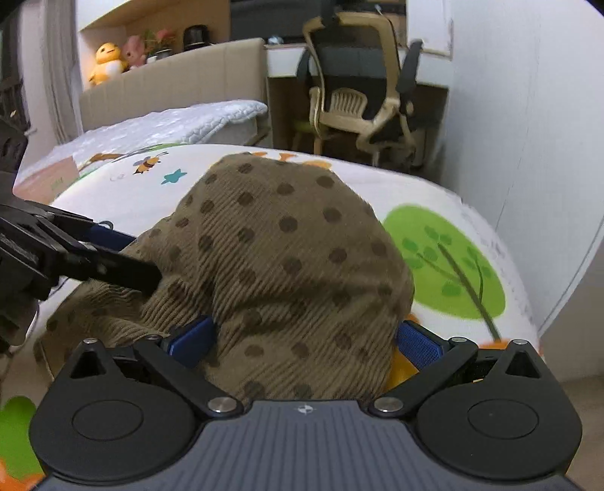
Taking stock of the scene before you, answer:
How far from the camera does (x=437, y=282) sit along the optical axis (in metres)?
0.21

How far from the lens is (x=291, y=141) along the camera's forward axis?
166.0 centimetres

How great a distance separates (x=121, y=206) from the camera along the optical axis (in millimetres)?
347

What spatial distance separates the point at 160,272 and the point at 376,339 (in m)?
0.13

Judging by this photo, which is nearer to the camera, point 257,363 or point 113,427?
point 113,427

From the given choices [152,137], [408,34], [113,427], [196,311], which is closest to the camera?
[113,427]

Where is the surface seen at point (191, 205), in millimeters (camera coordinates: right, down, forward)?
(-65, -29, 149)

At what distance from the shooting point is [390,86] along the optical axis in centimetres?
87.3

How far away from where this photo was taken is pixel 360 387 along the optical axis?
0.12 meters

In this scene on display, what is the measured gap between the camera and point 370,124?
0.98 m

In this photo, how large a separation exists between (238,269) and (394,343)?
0.08 meters

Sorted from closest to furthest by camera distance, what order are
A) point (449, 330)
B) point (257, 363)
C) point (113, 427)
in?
point (113, 427)
point (257, 363)
point (449, 330)

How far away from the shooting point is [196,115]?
963 millimetres

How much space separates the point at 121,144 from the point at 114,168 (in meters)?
0.42

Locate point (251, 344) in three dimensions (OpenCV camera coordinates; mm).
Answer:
(-23, 37, 116)

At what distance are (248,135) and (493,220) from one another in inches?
40.09

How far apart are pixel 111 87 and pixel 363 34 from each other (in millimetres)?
1545

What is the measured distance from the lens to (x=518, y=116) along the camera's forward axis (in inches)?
21.07

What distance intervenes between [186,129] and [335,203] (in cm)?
81.2

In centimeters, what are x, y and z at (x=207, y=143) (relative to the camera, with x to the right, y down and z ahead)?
(-30.9, -35.9, 80.2)

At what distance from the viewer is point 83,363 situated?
0.204ft

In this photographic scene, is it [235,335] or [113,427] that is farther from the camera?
[235,335]

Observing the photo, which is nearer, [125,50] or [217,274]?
[217,274]
